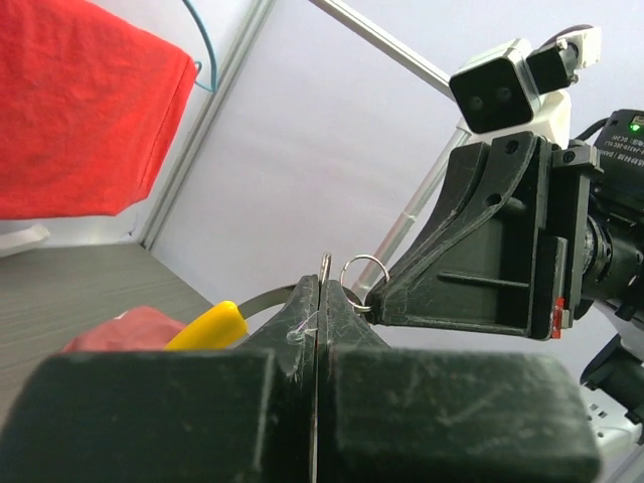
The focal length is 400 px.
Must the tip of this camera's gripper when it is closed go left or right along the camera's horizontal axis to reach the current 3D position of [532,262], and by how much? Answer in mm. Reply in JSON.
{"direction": "right", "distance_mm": 103}

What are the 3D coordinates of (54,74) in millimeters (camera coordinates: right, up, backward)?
(-284, 178, -413)

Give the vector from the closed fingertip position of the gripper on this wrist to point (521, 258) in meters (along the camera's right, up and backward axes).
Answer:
(0.099, 0.010, -0.041)

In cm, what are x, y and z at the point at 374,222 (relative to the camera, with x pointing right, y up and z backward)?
(10.1, 3.9, -76.2)

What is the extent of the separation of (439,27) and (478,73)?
580mm

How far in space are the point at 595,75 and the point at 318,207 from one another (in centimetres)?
52.0

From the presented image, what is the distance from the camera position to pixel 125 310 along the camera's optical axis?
64.7 cm

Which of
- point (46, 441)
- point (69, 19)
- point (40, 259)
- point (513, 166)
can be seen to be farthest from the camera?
point (40, 259)

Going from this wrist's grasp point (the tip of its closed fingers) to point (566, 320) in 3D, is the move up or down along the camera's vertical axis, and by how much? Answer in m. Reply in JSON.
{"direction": "down", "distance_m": 0.019}

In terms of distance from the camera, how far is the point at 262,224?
2.754ft

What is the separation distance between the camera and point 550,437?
0.03 m

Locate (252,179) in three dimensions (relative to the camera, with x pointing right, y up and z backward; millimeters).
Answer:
(-151, 136, -845)

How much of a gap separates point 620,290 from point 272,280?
2.171 feet

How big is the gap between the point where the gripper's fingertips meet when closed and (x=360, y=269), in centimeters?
62.5

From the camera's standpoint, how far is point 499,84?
8.56 inches

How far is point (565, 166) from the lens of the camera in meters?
0.19

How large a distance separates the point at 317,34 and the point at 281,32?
0.08m

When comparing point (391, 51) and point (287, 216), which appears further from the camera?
point (287, 216)

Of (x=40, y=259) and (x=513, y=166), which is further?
(x=40, y=259)

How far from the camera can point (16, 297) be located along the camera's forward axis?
546mm

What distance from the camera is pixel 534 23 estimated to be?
2.157ft

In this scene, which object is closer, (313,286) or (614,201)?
(313,286)

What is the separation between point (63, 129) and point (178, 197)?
18.04 inches

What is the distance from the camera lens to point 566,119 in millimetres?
214

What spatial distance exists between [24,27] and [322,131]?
507 mm

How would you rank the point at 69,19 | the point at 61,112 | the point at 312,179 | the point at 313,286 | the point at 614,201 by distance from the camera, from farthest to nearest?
the point at 312,179
the point at 61,112
the point at 69,19
the point at 614,201
the point at 313,286

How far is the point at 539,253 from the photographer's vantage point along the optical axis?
189 millimetres
